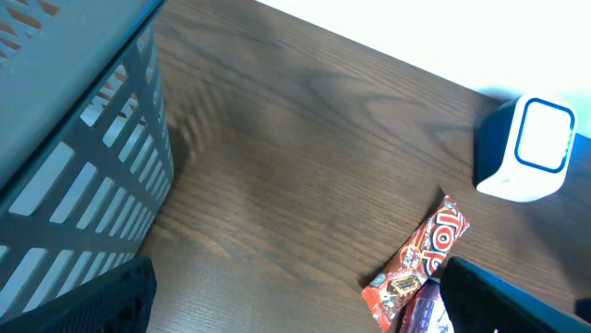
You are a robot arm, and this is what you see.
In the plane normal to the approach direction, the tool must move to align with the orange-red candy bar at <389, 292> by 4.0 inches right and 7.7 inches down.
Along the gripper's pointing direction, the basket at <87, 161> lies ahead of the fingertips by 2.2 inches.
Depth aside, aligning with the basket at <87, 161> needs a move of 3.8 inches left and 0.5 inches up.
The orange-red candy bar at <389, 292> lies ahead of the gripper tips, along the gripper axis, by 6.4 inches.
